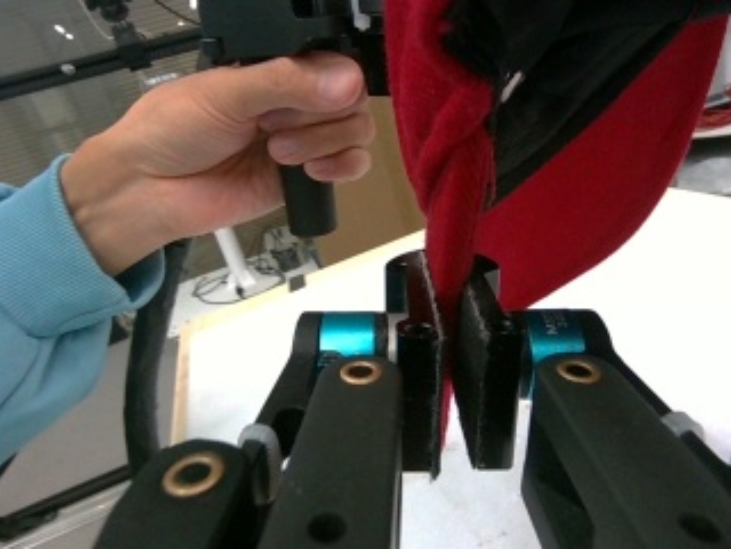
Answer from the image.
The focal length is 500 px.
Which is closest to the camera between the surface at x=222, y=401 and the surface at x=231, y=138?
The surface at x=231, y=138
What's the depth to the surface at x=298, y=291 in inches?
24.3 in
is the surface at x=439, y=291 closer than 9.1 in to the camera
Yes
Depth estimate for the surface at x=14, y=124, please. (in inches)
96.8 in
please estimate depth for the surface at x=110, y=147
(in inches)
8.0 in
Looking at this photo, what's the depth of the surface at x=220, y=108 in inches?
7.4 in
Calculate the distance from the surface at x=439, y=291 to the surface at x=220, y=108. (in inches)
5.1 in
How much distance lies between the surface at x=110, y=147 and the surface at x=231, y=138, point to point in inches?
2.0 in
